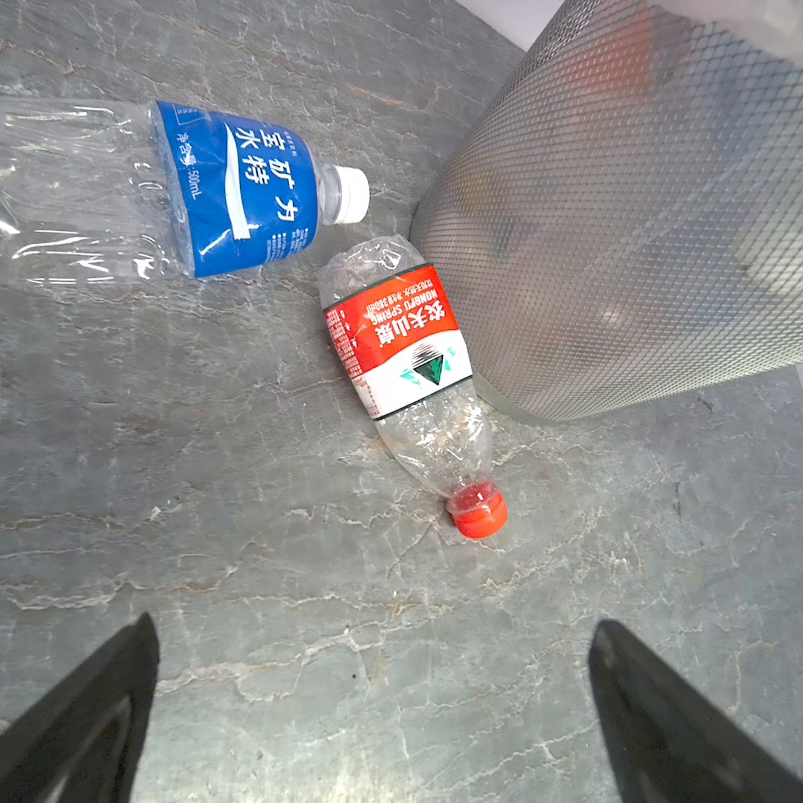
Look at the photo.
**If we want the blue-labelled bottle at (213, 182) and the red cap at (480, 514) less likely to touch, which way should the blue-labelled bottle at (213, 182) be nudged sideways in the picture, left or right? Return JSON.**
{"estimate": "left"}

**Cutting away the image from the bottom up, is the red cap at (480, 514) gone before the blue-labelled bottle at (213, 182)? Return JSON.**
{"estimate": "yes"}

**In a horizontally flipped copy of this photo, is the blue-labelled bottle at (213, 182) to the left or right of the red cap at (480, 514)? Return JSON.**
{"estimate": "right"}

